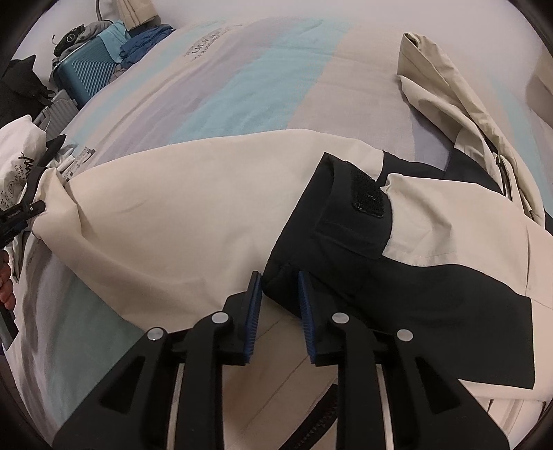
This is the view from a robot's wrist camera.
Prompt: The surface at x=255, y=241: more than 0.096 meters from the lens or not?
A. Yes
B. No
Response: A. Yes

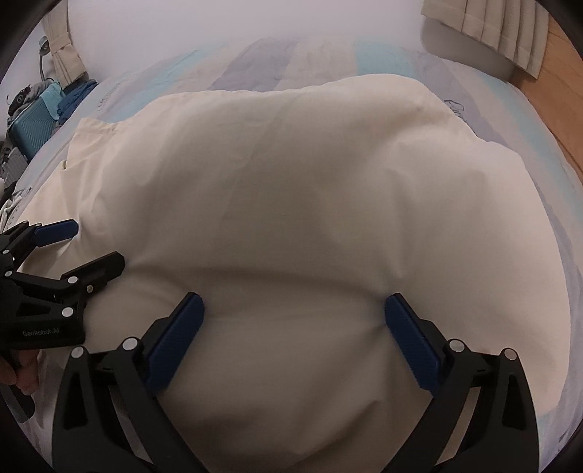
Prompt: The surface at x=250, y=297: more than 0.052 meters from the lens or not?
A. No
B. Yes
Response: B. Yes

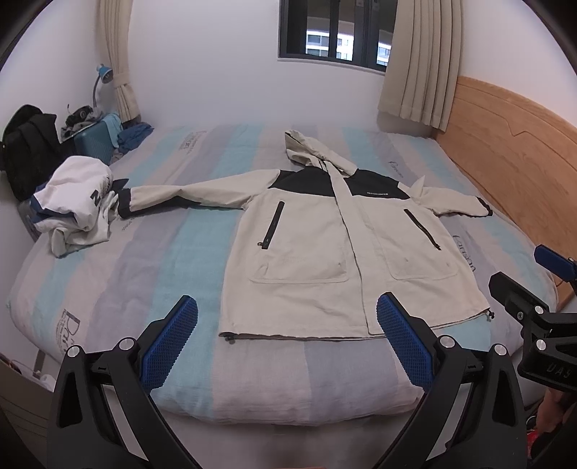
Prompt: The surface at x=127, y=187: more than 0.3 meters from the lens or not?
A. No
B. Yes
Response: B. Yes

